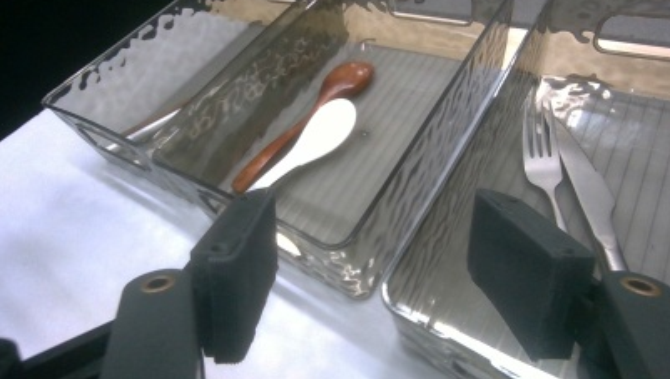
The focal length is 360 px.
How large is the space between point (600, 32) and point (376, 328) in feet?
0.86

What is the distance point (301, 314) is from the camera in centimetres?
23.3

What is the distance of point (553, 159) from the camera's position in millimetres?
250

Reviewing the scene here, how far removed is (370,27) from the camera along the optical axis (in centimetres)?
38.1

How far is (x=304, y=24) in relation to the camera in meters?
0.33

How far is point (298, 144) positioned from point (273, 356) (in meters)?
0.16

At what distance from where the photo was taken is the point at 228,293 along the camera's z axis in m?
0.07

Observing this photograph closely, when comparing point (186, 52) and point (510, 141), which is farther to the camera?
point (186, 52)

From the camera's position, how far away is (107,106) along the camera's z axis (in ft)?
1.19

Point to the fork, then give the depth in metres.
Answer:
(540, 161), 0.254 metres

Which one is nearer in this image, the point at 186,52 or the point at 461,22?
the point at 461,22

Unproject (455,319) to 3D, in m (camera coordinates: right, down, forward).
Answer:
(0.070, 0.076, 0.210)

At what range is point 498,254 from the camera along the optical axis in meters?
0.09

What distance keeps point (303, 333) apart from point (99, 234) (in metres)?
0.21

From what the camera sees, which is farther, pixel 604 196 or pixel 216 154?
pixel 216 154

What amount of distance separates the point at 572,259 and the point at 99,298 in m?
0.31

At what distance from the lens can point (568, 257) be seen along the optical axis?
6.6cm

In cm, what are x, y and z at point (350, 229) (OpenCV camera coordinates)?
(1.1, 2.9, 26.1)
